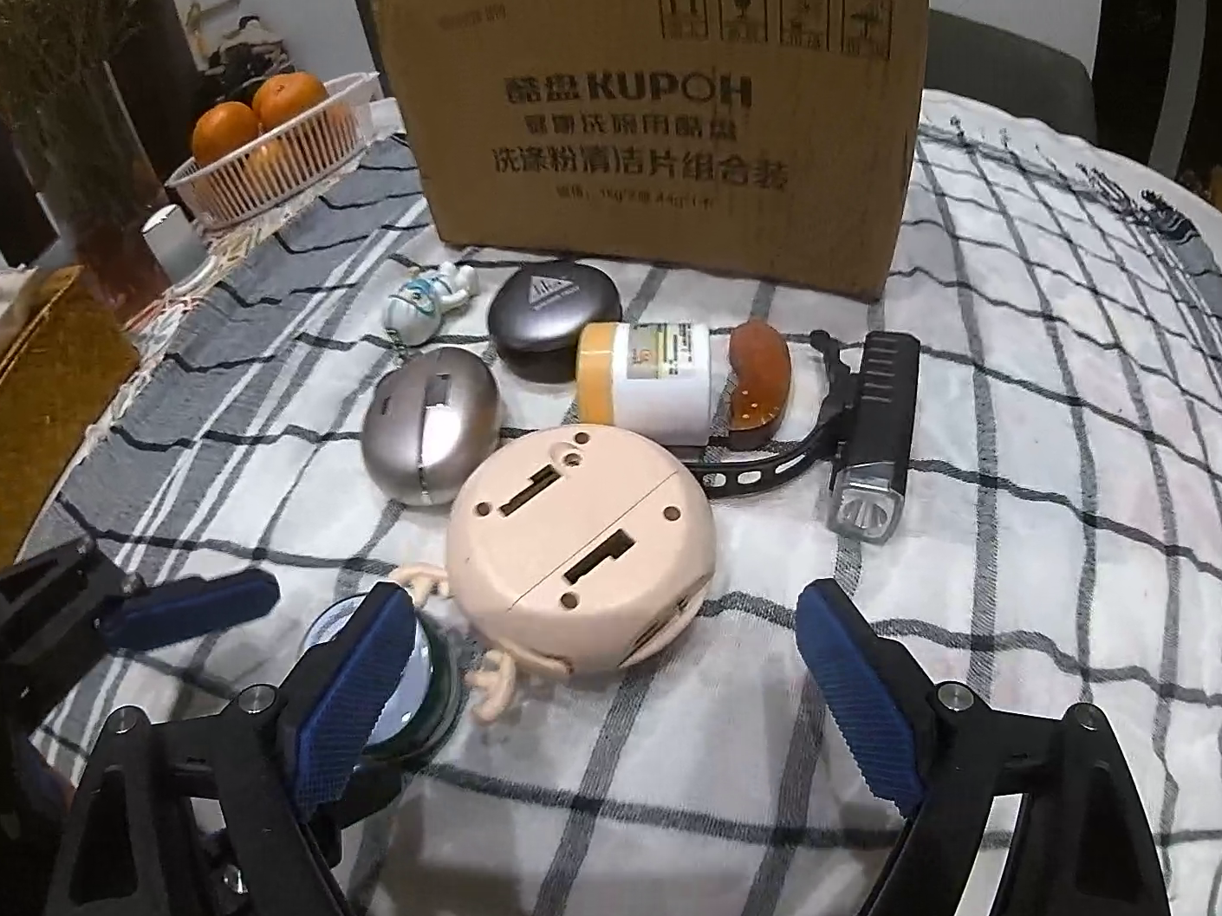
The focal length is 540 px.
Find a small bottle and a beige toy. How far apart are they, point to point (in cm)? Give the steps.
Small bottle: pixel (640, 378), depth ~ 15.1 cm
Beige toy: pixel (578, 534), depth ~ 12.4 cm
Gap across the image ~ 4.3 cm
Depth gap = 15.1 - 12.4 = 2.7 cm
Distance = sqrt(gap across the image**2 + depth gap**2) = sqrt(4.3**2 + 2.7**2) = 5.1 cm
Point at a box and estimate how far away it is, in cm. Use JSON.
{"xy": [708, 100], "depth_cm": 16.6}
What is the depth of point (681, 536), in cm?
12.3
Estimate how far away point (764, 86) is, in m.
0.154
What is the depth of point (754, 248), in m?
0.214
